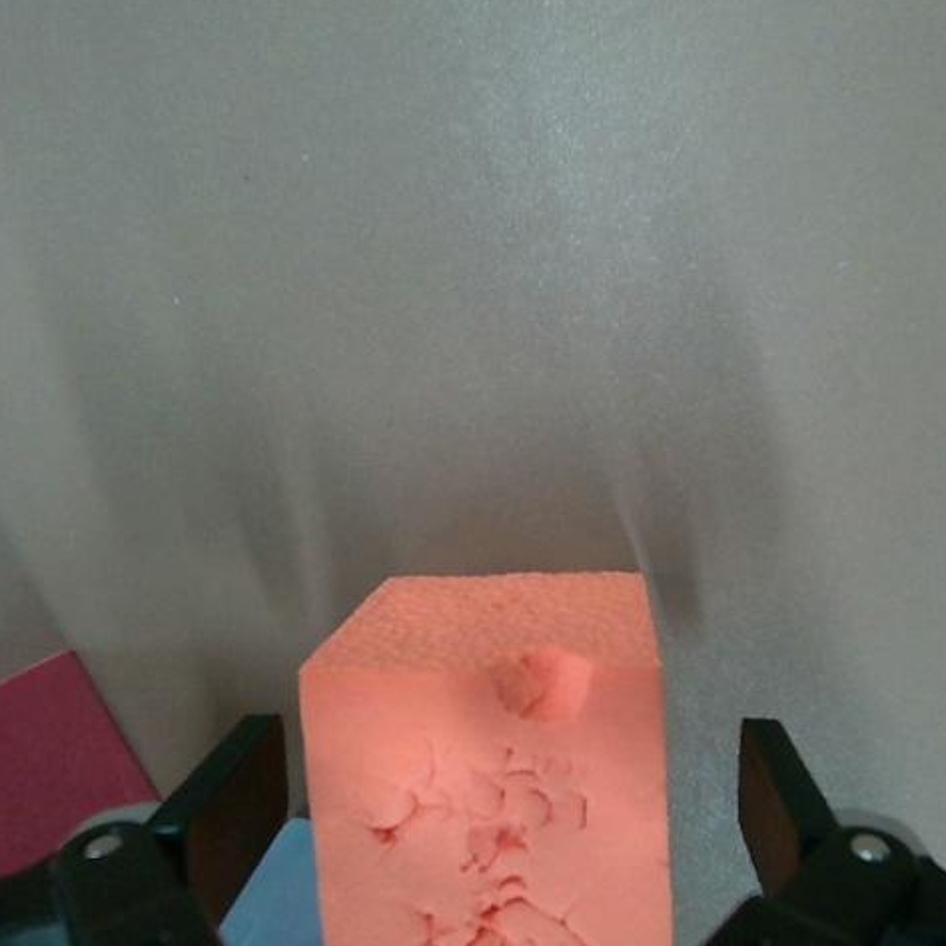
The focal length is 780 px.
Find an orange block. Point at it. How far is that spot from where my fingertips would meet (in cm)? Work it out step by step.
Where the fingertips would meet: at (512, 767), depth ≈ 16.4 cm
Orange block: at (485, 731), depth ≈ 12.8 cm
Forward = object depth − fingertip depth = 12.8 − 16.4 = -3.6 cm
Right of the fingertips ≈ -0.2 cm
Down from the fingertips ≈ -2.0 cm
Total distance = √(forward² + right² + down²) = √((-3.6)² + (-0.2)² + (-2.0)²) = 4.1 cm
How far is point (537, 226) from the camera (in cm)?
17.4
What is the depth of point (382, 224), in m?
0.176
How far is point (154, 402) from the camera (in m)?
0.183
